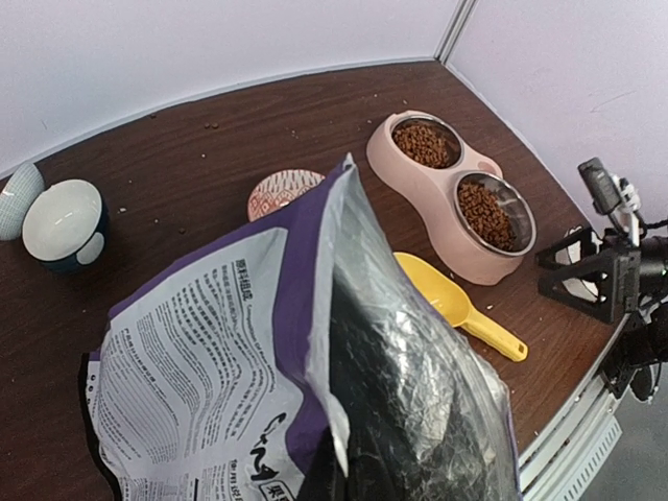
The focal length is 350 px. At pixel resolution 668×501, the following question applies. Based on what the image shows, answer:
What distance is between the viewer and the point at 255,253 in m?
0.143

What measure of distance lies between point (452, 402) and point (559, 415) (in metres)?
0.423

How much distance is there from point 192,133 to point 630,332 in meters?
0.799

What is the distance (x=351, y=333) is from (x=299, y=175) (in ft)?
1.090

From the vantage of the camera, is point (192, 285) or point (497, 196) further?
point (497, 196)

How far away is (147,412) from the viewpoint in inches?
6.60

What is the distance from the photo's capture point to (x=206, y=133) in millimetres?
482

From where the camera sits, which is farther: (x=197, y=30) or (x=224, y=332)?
(x=197, y=30)

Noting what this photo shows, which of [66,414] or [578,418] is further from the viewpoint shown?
[578,418]

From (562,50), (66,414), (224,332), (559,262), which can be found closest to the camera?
(224,332)

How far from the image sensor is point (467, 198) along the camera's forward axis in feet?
1.483

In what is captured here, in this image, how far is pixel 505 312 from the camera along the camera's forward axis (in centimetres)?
44.7

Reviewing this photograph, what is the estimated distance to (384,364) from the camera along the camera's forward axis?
107 millimetres

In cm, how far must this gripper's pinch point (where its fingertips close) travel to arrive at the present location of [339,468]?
2.4

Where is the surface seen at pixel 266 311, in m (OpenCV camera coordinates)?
(-0.029, 0.019, 0.131)

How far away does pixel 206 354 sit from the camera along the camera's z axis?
14.6 cm

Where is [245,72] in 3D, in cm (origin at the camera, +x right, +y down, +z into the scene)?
(-17.4, -33.7, 55.0)

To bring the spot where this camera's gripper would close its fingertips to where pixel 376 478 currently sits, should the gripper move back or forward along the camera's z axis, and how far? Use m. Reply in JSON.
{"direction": "back", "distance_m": 0.027}

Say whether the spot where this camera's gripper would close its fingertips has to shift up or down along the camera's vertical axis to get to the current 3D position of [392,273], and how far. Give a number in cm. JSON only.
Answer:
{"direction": "up", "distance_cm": 4.9}

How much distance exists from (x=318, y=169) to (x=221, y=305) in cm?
37.7

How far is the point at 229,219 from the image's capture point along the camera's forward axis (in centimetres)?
42.2

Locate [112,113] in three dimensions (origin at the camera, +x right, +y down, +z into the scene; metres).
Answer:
(-0.375, -0.241, 0.451)

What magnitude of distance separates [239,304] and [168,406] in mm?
79

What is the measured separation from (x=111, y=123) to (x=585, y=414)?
2.824 feet

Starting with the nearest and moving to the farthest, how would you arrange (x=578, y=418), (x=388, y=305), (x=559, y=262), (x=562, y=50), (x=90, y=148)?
(x=388, y=305) < (x=559, y=262) < (x=578, y=418) < (x=90, y=148) < (x=562, y=50)

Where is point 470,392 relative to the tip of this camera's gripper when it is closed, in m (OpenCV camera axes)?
(0.042, -0.008, 0.016)

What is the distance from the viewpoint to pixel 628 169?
20.71 inches
